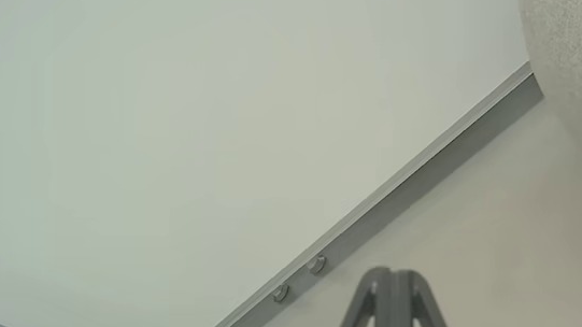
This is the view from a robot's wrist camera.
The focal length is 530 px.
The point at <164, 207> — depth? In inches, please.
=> 30.6 in
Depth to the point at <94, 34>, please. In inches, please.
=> 25.6 in
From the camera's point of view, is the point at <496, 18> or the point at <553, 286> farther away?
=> the point at <496, 18>
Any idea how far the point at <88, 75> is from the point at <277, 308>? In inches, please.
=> 19.5 in
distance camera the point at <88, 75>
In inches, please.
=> 26.5 in
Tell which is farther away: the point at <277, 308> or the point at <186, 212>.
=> the point at <277, 308>
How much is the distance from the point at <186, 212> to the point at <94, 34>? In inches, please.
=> 10.2 in
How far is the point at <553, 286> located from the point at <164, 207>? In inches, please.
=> 20.8 in
